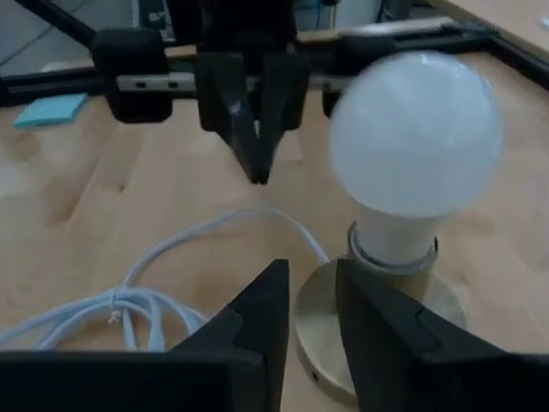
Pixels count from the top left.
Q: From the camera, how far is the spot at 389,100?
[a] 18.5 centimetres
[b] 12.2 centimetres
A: [b]
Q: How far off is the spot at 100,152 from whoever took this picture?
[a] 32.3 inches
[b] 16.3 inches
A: [b]
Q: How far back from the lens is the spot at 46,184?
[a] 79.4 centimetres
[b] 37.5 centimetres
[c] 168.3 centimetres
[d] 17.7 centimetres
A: [b]
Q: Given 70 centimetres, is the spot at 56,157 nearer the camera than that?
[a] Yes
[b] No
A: [a]
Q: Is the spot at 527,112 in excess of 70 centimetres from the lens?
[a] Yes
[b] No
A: [b]
